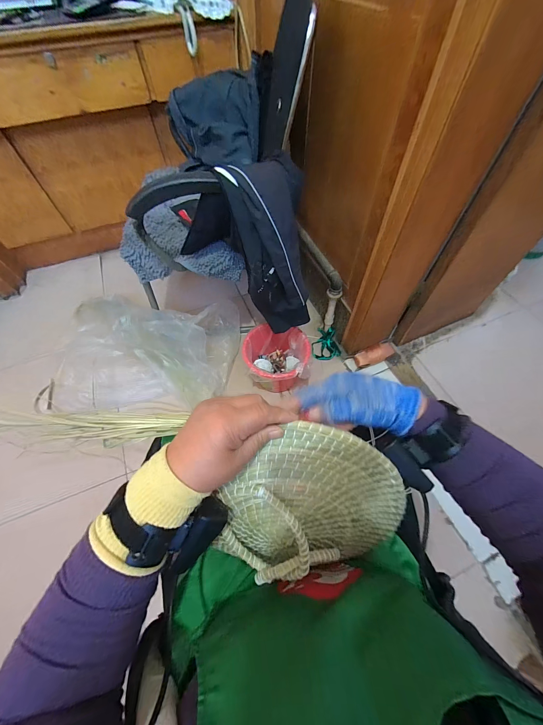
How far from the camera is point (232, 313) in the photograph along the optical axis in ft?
3.512

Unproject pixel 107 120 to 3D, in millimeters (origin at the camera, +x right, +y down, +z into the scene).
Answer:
(-650, -959, 1069)

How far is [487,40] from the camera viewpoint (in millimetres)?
374

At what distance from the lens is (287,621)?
10.30 inches

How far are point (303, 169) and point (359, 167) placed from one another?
0.310m

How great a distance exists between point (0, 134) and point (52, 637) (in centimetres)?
152.3

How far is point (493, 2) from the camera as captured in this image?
350 mm

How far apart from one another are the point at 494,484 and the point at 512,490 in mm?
15

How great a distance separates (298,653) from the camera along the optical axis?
0.222m

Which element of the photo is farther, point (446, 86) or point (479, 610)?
point (479, 610)

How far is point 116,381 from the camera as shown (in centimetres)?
95.1

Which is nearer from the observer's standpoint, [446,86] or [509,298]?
[446,86]

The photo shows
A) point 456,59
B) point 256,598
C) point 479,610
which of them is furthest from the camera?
point 479,610

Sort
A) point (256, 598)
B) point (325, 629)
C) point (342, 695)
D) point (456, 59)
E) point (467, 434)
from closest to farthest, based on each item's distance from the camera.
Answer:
point (342, 695) → point (325, 629) → point (467, 434) → point (256, 598) → point (456, 59)

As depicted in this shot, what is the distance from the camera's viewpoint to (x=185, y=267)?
75.1 centimetres

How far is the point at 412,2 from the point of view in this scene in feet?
1.455

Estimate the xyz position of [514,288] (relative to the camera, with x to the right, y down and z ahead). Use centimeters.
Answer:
(103.6, -31.3, 114.7)

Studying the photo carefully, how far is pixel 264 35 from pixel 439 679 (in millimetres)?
1442

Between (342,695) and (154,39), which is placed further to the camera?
(154,39)

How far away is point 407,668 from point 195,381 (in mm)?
842

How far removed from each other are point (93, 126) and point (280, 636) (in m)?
1.605

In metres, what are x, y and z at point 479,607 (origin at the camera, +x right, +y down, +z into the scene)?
(0.490, 0.577, 0.634)

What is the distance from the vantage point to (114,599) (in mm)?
223
